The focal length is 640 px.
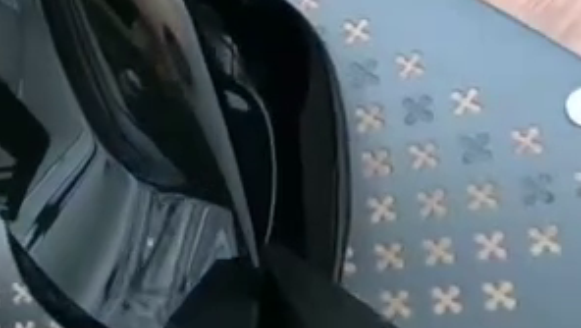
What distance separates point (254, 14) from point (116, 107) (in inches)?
2.06

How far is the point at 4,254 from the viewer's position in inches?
6.78

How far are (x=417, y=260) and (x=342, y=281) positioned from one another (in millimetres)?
18

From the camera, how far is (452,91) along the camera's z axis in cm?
16.1

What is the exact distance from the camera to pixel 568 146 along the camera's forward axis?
0.511ft

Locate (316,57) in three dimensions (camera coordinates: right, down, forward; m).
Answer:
(0.005, -0.024, 0.145)

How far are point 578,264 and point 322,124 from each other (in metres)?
0.07

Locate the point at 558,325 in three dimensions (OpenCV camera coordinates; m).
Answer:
(0.058, 0.036, 0.152)

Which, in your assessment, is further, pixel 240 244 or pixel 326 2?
pixel 326 2

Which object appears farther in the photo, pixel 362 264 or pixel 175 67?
pixel 362 264

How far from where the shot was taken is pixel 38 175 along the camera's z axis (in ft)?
0.39

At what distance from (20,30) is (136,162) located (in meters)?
0.03

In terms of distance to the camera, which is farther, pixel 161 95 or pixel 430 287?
pixel 430 287

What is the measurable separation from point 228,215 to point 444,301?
0.07 meters

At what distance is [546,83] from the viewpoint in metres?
0.16

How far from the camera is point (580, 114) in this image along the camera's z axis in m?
0.16

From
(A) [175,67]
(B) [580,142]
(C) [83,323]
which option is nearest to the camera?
(A) [175,67]

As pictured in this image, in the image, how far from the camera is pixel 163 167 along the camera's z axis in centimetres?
10.9

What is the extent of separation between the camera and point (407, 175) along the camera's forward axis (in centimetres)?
16.0

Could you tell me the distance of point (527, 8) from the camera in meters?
0.31

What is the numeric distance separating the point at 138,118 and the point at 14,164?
1.29 inches

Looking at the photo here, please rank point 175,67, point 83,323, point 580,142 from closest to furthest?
point 175,67 < point 83,323 < point 580,142

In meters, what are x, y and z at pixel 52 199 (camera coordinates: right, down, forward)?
(-0.047, 0.007, 0.120)
